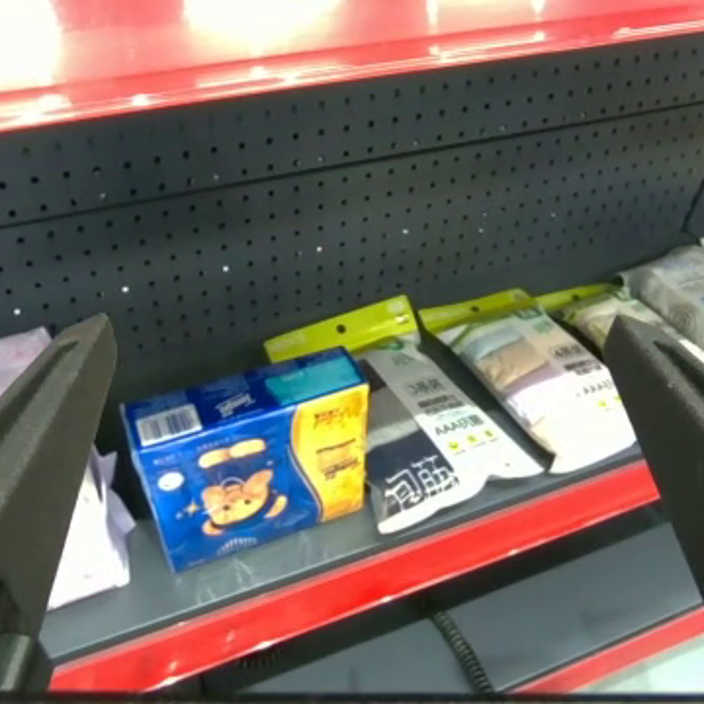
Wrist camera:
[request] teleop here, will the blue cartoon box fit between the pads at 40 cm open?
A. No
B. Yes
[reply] B
